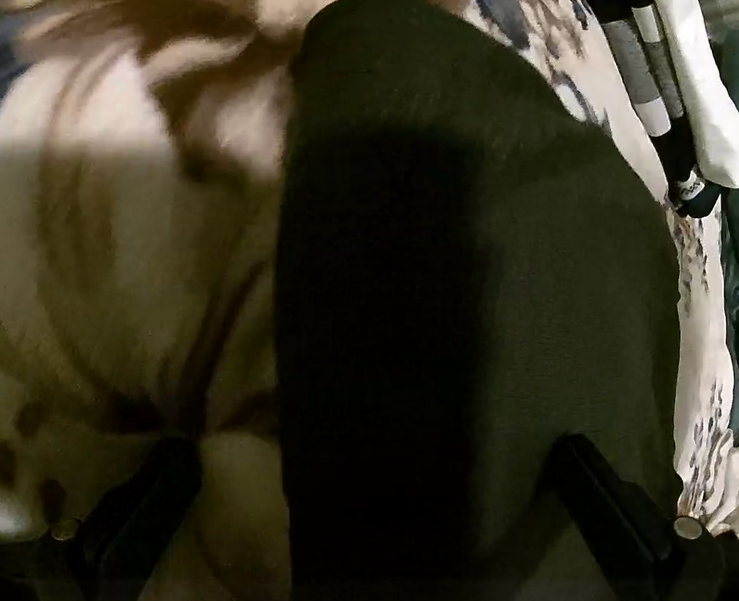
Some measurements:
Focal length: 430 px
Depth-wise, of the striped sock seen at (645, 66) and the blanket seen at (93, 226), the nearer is the blanket.
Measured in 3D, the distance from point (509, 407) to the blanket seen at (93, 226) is 106mm.
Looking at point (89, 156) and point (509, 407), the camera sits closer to point (89, 156).
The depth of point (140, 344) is 88mm.
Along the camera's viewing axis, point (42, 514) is 73mm out.
